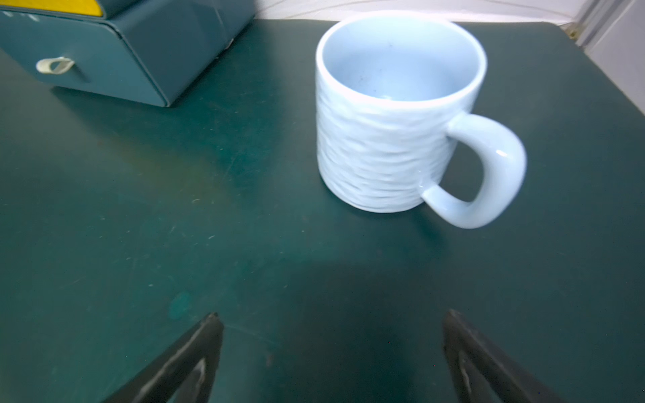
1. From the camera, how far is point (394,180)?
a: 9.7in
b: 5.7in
b: 5.7in
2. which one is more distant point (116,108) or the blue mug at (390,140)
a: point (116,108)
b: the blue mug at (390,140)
a: point (116,108)
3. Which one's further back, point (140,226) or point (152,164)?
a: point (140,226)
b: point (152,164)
b: point (152,164)
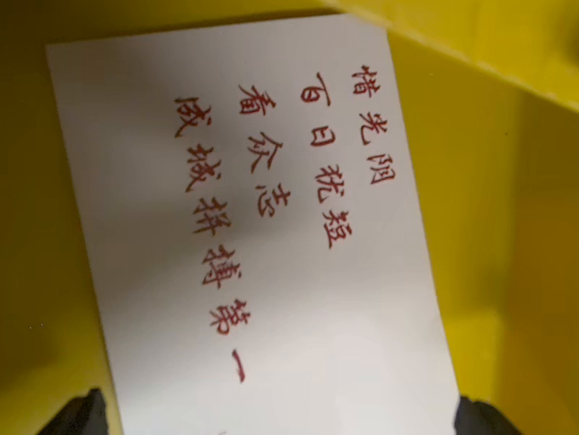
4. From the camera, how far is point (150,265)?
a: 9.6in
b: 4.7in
b: 4.7in
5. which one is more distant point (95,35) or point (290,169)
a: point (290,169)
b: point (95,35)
a: point (290,169)
